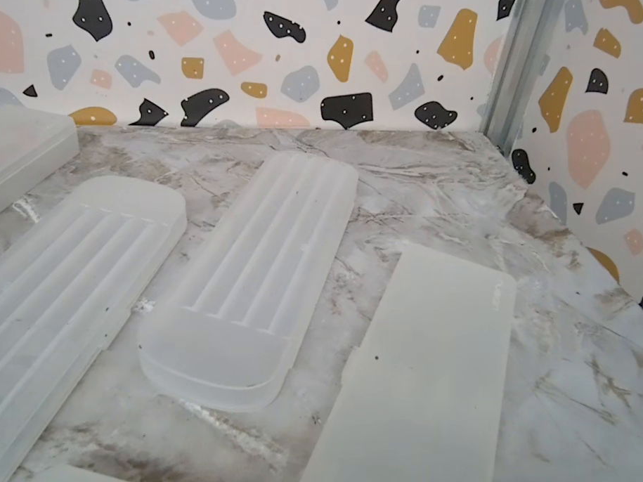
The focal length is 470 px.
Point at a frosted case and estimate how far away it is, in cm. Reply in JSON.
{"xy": [220, 337], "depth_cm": 23.8}
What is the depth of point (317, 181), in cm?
35.4
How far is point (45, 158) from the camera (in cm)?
35.5
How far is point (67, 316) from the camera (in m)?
0.246
